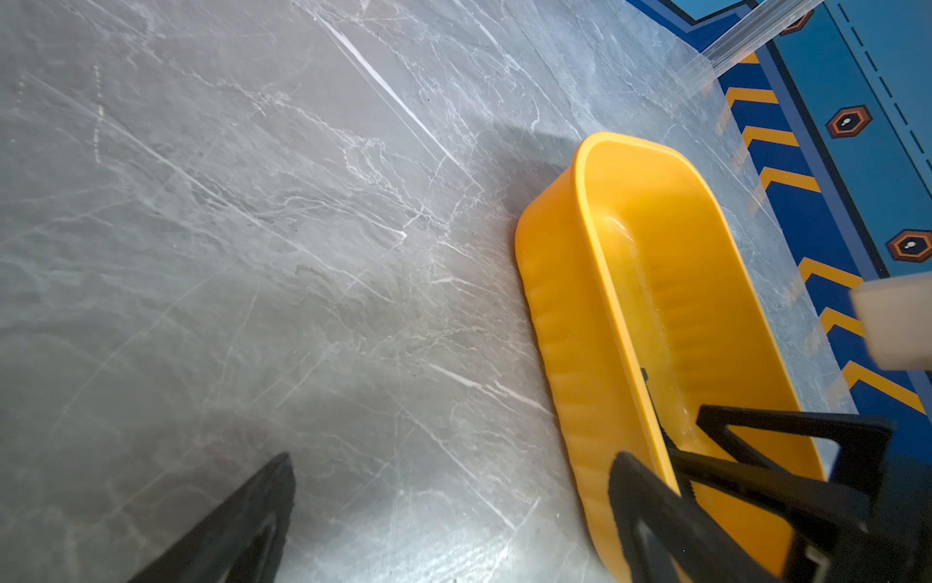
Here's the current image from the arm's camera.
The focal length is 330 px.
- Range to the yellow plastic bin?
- 10.8 inches
